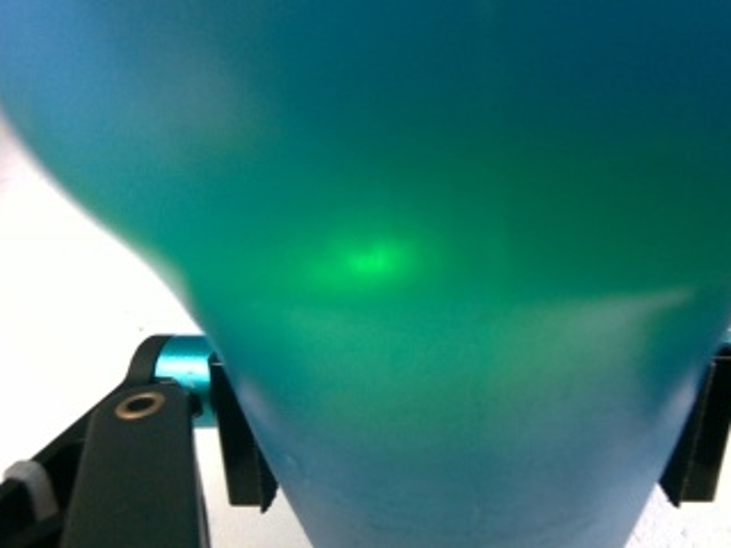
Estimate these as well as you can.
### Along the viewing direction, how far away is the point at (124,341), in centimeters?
It's about 21.8cm away.

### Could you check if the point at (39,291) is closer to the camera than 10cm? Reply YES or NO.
NO

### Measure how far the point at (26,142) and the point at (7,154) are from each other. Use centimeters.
The distance is about 1.5cm.

